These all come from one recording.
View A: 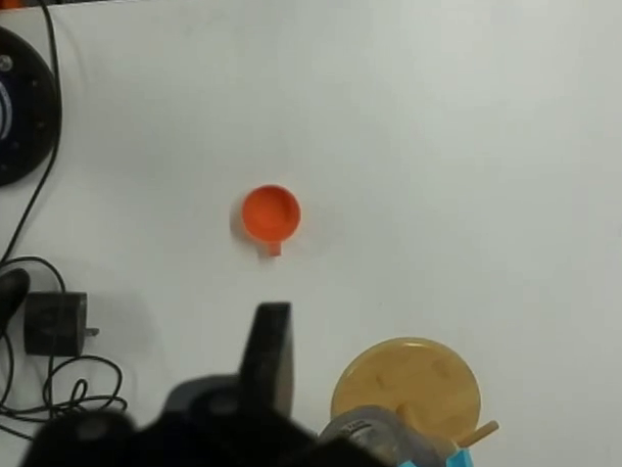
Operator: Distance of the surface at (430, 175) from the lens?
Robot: 76.4 cm
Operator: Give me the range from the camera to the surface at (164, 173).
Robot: 76.4 cm
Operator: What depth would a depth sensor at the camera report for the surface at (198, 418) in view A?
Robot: 11.3 cm
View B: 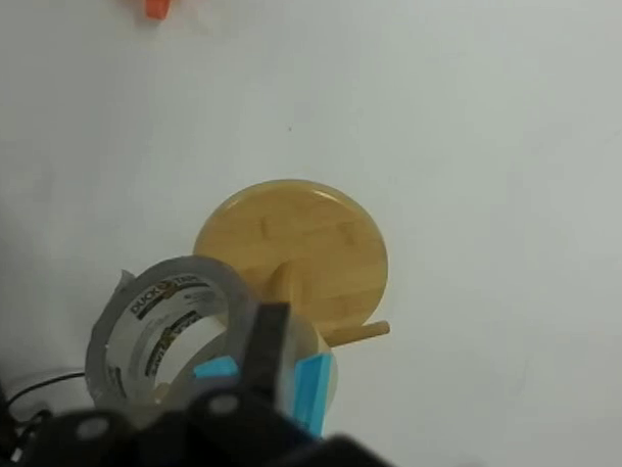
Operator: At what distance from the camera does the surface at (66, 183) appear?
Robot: 61.9 cm
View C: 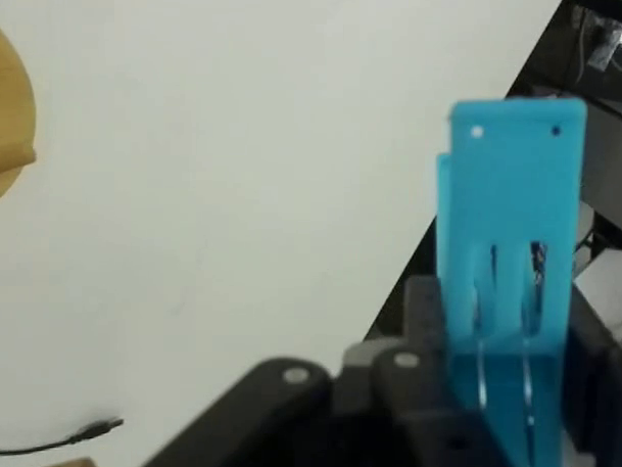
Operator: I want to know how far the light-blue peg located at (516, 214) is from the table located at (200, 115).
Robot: 39.8 cm
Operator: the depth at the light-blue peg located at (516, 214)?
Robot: 13.6 cm
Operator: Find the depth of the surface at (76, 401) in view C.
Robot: 59.8 cm
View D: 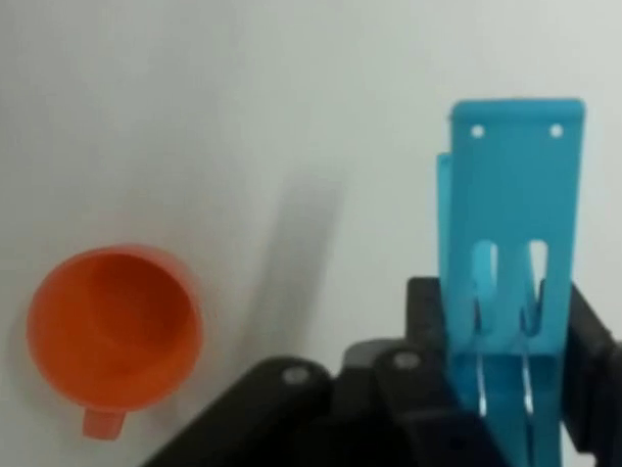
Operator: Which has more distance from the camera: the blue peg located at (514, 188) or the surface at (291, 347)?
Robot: the surface at (291, 347)
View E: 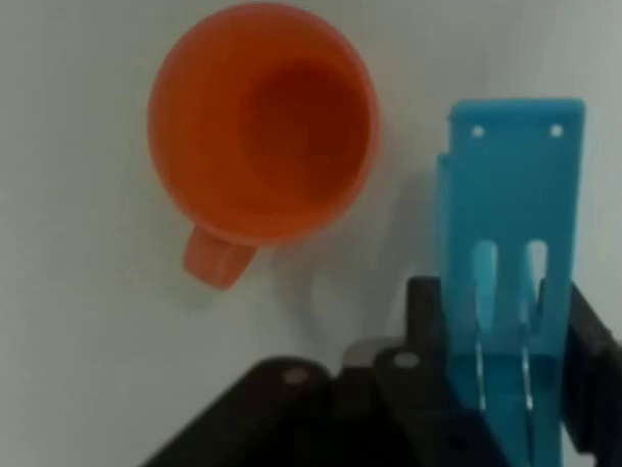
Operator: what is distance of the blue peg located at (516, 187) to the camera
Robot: 13.2 cm
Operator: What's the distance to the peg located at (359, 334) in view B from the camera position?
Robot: 65.8 cm
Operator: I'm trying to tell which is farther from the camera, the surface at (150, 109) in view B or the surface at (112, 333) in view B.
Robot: the surface at (150, 109) in view B
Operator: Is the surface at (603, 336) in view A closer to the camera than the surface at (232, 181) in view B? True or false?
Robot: false
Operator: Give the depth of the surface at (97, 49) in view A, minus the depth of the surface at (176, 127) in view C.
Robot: 22.7 cm
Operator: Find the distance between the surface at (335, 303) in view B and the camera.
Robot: 64.1 cm
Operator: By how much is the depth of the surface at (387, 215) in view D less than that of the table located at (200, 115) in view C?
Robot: 21.7 cm
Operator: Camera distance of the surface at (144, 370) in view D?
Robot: 29.0 cm
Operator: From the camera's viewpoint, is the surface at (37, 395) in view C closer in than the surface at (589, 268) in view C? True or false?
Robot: true
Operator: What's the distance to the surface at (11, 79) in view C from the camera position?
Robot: 44.5 cm
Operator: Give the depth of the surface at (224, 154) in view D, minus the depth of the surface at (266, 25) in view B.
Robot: -26.2 cm
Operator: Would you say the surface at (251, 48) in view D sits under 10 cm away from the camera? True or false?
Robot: false
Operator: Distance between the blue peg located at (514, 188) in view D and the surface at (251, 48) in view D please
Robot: 16.8 cm
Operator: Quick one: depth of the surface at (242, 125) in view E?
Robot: 21.8 cm
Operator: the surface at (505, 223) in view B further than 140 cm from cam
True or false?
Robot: false
